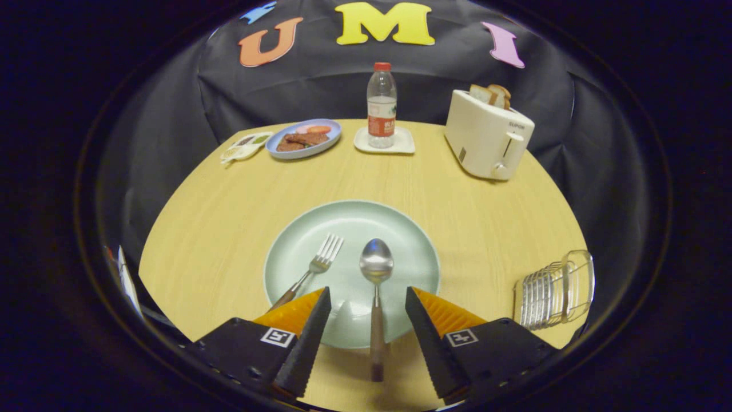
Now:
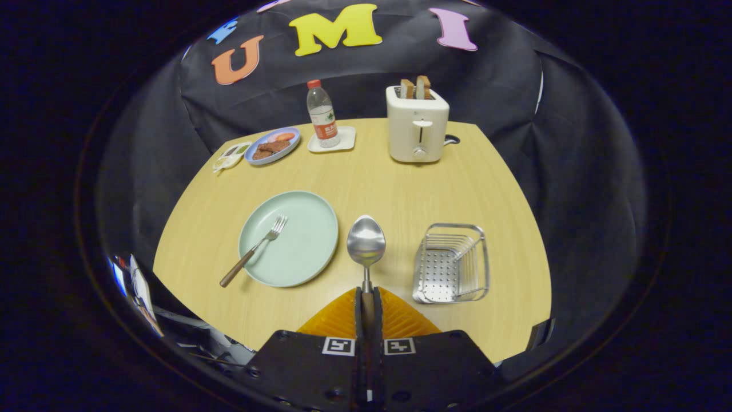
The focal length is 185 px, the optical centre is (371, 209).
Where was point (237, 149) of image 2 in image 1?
[254, 139]
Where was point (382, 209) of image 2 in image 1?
[472, 230]
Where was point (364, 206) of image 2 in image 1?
[449, 225]
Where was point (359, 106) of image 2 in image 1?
[404, 108]
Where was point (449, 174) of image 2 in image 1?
[521, 195]
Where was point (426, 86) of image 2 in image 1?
[506, 96]
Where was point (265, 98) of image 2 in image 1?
[294, 86]
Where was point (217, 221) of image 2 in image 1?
[221, 230]
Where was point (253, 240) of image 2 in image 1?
[285, 270]
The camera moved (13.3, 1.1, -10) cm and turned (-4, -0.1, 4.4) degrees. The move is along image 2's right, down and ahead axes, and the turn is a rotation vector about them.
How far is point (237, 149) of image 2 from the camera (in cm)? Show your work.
Match in image 1: (254, 139)
Lens distortion: too large to triangulate
Depth: about 53.7 cm
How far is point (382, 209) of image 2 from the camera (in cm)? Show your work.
Match in image 1: (472, 230)
Lens distortion: too large to triangulate
Depth: about 34.2 cm
